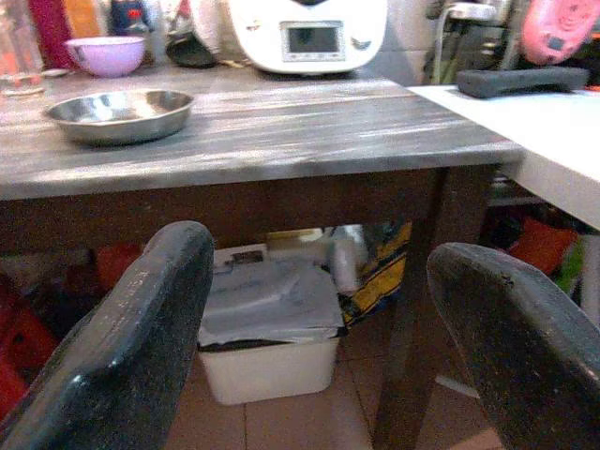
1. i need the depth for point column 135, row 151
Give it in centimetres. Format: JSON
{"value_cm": 39}
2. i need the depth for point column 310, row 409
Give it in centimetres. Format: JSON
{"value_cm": 93}
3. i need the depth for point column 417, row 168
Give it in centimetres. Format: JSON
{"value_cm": 38}
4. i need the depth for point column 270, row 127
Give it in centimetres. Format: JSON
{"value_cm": 46}
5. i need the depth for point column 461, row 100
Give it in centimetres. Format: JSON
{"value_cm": 61}
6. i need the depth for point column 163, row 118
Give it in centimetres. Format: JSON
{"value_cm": 39}
